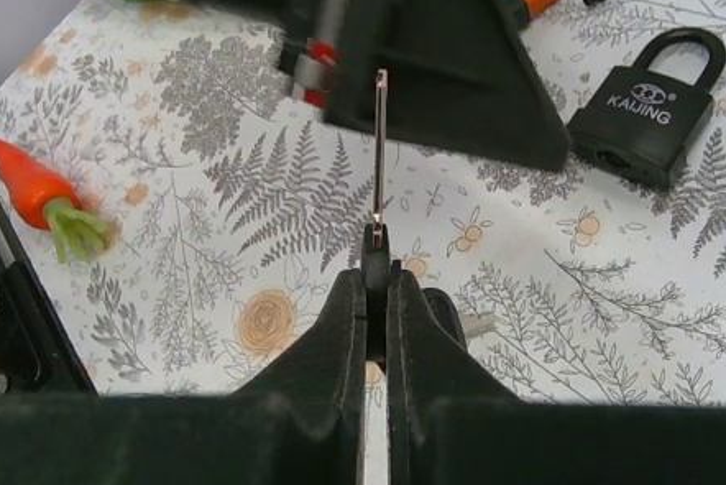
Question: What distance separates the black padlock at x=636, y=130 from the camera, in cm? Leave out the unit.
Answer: 30

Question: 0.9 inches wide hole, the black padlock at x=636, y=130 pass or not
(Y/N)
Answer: N

